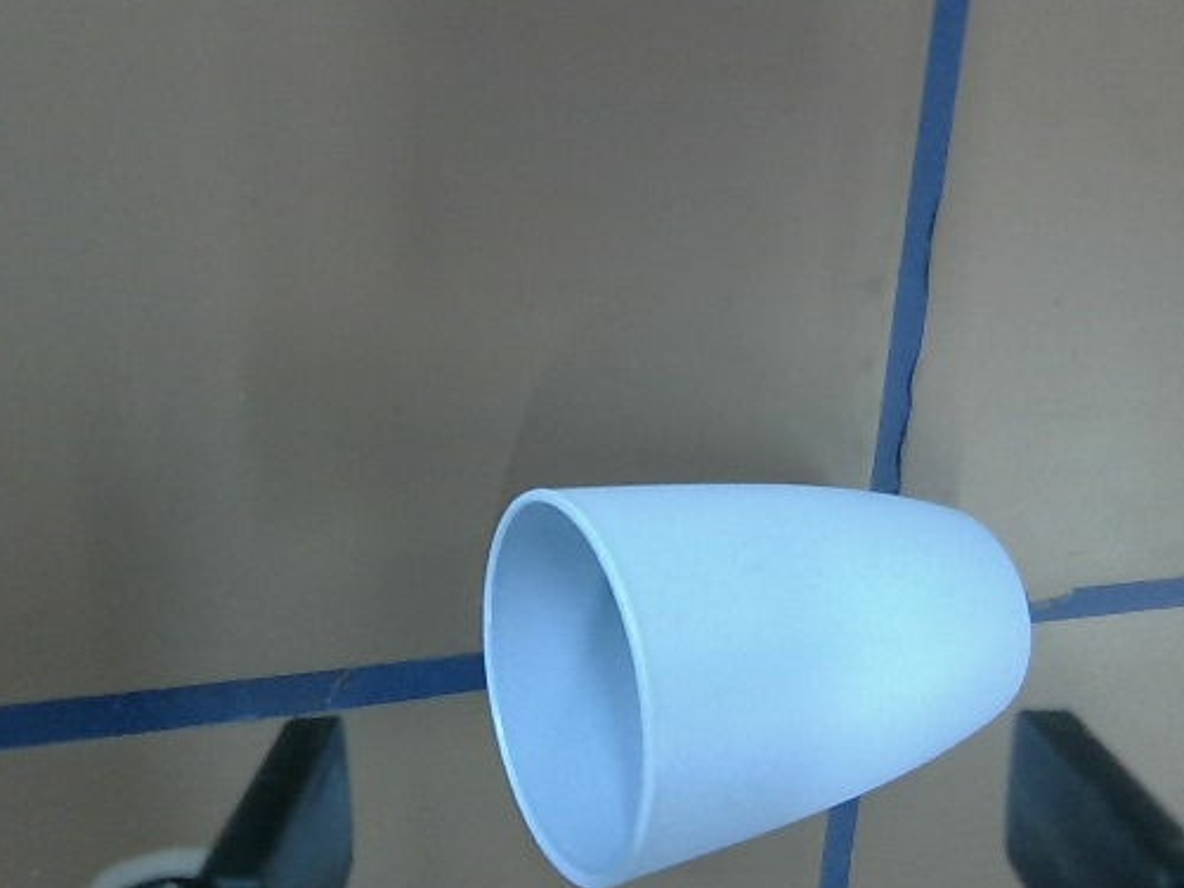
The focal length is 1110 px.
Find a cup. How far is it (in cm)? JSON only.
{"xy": [721, 660], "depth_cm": 19.5}
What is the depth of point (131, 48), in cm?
20.1
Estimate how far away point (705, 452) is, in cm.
26.6
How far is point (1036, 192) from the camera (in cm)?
28.1
